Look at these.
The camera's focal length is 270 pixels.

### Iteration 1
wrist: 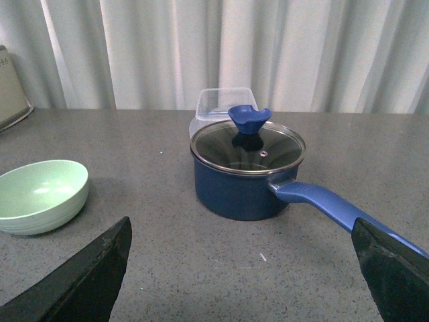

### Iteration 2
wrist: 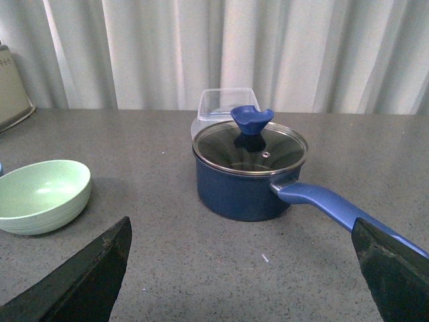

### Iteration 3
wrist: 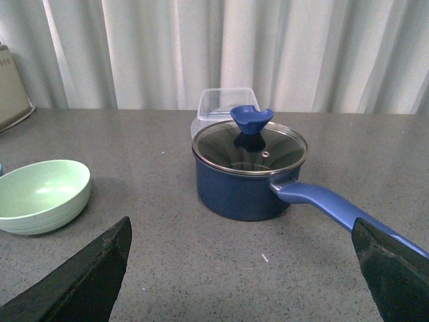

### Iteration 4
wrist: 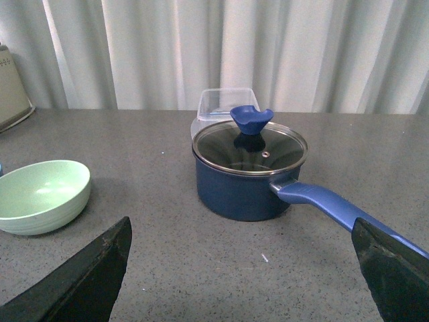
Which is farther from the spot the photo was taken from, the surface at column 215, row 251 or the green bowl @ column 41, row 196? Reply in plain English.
Ranking the surface at column 215, row 251 and the green bowl @ column 41, row 196 by depth, the farther comes out as the green bowl @ column 41, row 196.
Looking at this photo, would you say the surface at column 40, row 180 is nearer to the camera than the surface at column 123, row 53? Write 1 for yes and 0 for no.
1
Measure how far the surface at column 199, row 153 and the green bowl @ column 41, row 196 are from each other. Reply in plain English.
The direct distance between the surface at column 199, row 153 and the green bowl @ column 41, row 196 works out to 10.0 inches.
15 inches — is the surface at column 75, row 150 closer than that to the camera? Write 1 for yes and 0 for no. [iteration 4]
0
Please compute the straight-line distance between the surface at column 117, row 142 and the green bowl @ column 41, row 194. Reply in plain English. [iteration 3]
As the crow flies, the surface at column 117, row 142 to the green bowl @ column 41, row 194 is 8.5 inches.
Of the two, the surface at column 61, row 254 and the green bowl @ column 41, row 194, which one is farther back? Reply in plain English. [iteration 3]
When the surface at column 61, row 254 and the green bowl @ column 41, row 194 are compared by camera distance, the farther is the green bowl @ column 41, row 194.
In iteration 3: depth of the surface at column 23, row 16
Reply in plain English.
Relative to the camera, the surface at column 23, row 16 sits at a depth of 26.0 inches.
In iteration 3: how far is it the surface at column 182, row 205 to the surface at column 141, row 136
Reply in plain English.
The distance of the surface at column 182, row 205 from the surface at column 141, row 136 is about 11.0 inches.
